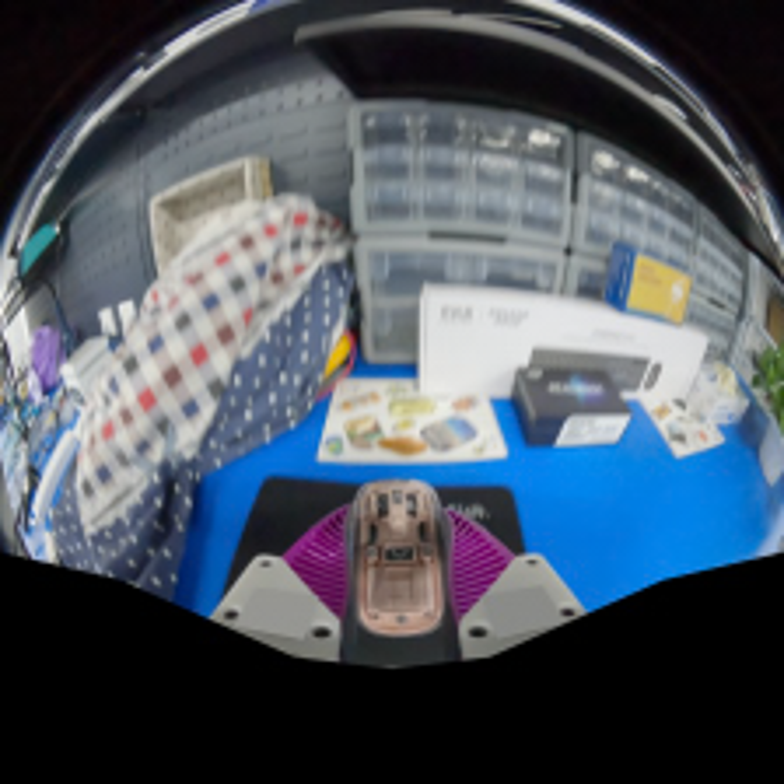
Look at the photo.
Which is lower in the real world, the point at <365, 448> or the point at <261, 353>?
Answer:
the point at <365, 448>
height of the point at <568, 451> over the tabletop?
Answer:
0.0 centimetres
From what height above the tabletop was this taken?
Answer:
25.9 centimetres
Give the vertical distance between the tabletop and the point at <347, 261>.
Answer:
16.4 centimetres
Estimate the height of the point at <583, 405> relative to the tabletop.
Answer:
5.1 centimetres
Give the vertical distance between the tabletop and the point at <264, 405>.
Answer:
5.6 centimetres
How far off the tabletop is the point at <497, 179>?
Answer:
28.5 centimetres
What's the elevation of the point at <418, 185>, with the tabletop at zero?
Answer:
26.8 centimetres
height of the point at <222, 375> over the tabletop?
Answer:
10.3 centimetres
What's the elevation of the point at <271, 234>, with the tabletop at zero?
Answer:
22.2 centimetres
